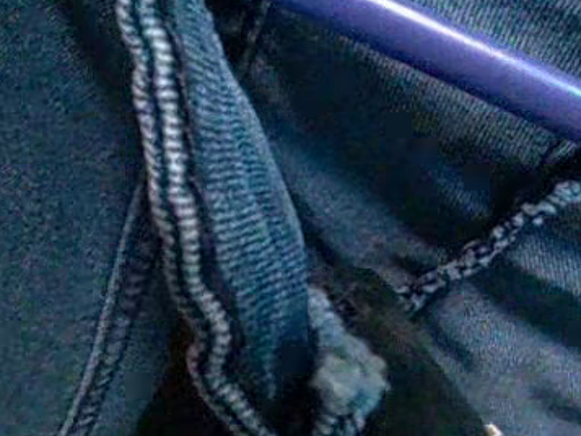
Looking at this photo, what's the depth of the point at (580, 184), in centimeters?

9.6 cm

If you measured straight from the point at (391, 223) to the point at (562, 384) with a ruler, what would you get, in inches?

1.7 in

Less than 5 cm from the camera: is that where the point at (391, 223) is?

No

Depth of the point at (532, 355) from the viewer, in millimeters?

113 mm

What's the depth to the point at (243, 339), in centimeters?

6.2 cm

